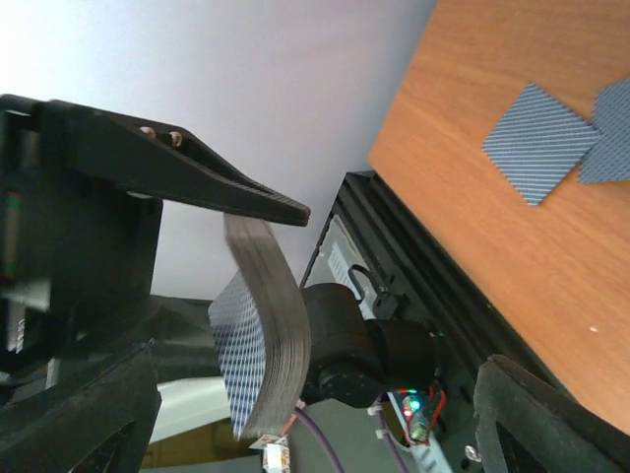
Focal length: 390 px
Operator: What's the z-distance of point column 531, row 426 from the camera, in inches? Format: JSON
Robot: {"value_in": 2.8}
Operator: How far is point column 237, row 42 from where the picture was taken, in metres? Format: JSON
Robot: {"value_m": 0.450}
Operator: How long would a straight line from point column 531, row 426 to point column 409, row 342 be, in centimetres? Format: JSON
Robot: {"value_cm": 26.4}
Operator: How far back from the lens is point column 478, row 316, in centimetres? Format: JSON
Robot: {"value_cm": 32.5}
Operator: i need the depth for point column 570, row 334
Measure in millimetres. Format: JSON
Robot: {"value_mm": 244}
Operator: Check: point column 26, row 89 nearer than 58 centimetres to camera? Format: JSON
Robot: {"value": true}
